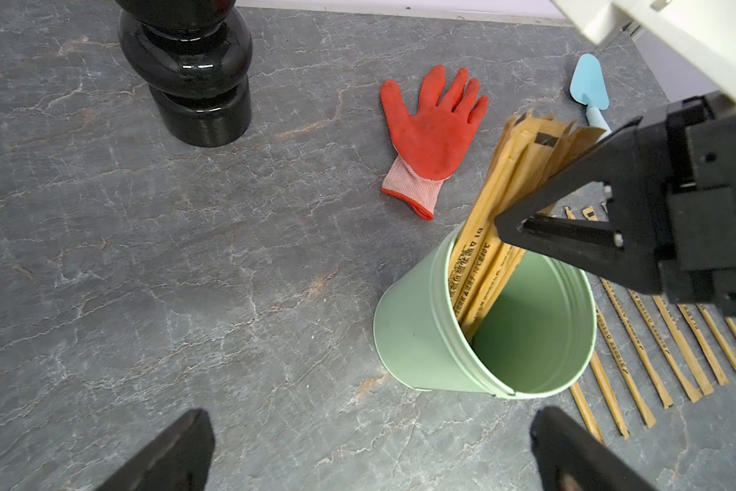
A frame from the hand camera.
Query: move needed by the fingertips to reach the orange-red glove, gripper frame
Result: 8.8 centimetres right / 1.6 centimetres up / 37.6 centimetres forward
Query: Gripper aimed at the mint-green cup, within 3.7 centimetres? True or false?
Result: false
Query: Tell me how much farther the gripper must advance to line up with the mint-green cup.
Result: 10.1 centimetres
